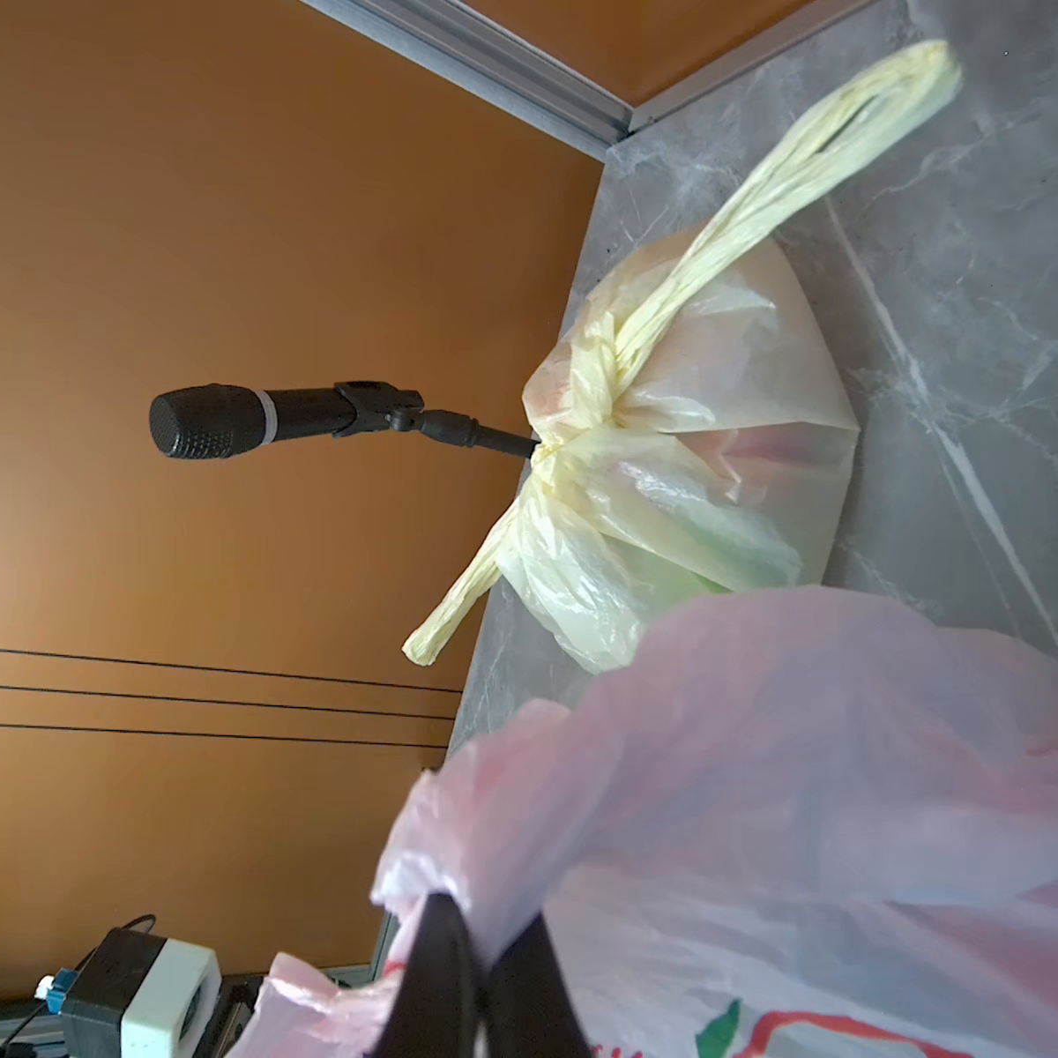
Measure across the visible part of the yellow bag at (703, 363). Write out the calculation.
Actual span ≈ 16.0 cm
Edges: (584, 307), (856, 436)
Span in pixels = √((856 - 584)² + (436 - 307)²) = 301 px
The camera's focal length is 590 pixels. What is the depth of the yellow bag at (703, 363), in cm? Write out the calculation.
Distance = focal length × actual span / span in pixels = 590 × 16.0 / 301 = 31.4 cm
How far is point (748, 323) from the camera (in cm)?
30.1
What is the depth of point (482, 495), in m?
0.69
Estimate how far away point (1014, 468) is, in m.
0.25
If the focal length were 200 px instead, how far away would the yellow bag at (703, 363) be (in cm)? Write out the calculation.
Distance = focal length × actual span / span in pixels = 200 × 16.0 / 301 = 10.6 cm
